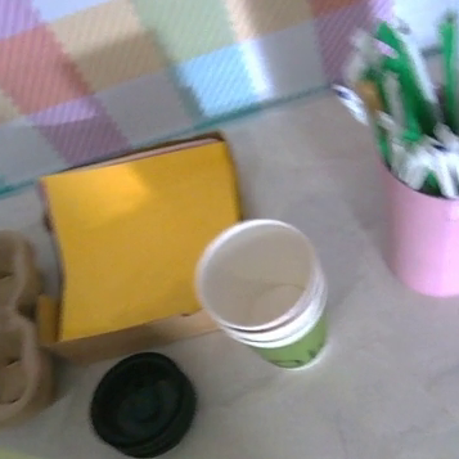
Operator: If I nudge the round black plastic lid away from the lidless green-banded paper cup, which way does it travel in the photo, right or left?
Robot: left
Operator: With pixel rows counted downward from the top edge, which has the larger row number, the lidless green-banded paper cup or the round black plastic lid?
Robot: the round black plastic lid
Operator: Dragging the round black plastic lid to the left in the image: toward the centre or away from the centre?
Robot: away from the centre
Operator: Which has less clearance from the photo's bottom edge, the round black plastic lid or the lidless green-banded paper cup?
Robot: the round black plastic lid
